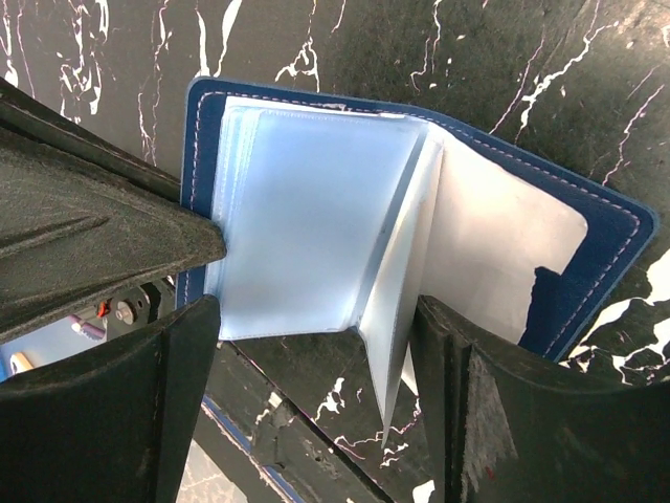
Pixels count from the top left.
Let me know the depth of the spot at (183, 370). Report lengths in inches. ~4.3 inches.
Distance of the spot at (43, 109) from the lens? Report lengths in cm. ~11.8 centimetres.
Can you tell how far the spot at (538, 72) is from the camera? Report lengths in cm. ~12.4 centimetres.
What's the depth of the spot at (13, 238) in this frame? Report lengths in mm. ~108 millimetres.
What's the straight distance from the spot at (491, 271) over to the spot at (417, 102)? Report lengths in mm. ~65 millimetres.
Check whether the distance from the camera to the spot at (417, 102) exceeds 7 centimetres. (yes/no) Yes.
